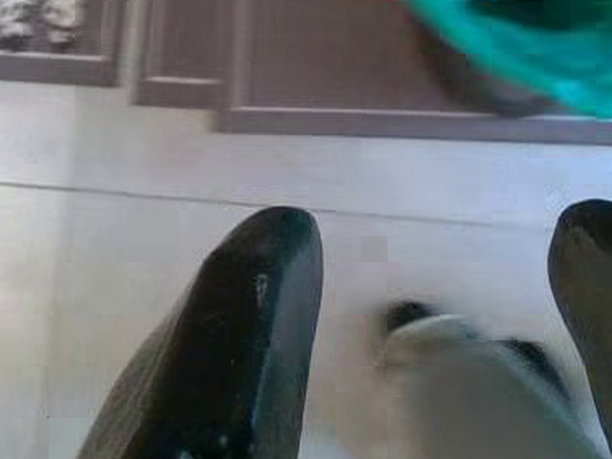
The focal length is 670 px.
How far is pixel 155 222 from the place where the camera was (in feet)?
2.268

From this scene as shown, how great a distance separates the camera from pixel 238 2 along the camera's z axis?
663 mm

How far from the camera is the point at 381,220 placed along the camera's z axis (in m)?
0.646

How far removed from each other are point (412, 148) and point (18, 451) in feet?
1.637

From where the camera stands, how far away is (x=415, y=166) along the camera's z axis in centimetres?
63.7

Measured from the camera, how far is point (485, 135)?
2.030 ft

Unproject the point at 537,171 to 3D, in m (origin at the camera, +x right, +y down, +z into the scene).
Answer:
(0.223, -0.055, 0.614)

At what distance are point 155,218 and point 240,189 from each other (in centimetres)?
9.2

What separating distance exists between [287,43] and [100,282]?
1.003 feet

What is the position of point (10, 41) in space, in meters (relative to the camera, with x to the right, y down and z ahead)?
(-0.300, -0.194, 0.707)

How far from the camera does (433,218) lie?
25.02 inches

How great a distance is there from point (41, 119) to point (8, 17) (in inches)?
4.37

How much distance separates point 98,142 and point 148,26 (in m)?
0.128

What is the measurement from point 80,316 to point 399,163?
35.6 centimetres

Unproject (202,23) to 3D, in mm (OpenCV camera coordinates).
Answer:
(-103, -208, 671)

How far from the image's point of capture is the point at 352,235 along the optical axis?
65.1 cm

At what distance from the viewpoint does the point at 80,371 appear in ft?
2.327

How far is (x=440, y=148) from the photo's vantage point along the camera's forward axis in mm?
631
